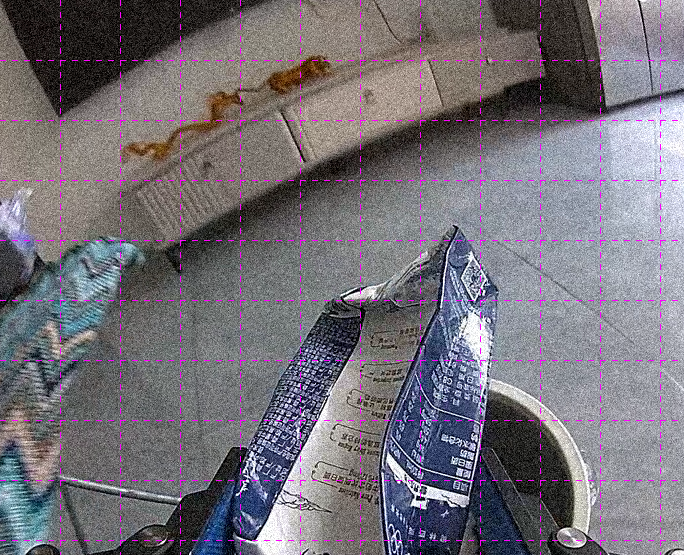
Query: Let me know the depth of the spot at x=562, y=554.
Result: 5.5 centimeters.
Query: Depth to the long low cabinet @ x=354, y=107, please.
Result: 143.3 centimeters.
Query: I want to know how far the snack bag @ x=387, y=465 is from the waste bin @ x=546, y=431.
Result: 24.7 centimeters.
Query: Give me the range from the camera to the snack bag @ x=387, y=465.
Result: 8.3 centimeters.
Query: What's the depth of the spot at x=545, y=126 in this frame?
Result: 141.7 centimeters.
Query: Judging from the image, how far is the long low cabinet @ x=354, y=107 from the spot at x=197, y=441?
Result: 122.5 centimeters.
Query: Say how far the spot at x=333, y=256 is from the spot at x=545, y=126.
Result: 103.5 centimeters.
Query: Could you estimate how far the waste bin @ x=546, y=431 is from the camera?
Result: 26.8 centimeters.
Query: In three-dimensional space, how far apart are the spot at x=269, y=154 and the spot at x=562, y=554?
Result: 148.7 centimeters.
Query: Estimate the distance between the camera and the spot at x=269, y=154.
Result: 142.3 centimeters.
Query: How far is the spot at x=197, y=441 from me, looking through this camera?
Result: 76.7 centimeters.
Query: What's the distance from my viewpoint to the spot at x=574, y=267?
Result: 76.1 centimeters.
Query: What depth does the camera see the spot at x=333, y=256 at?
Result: 113.9 centimeters.
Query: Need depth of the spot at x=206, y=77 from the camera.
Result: 145.5 centimeters.
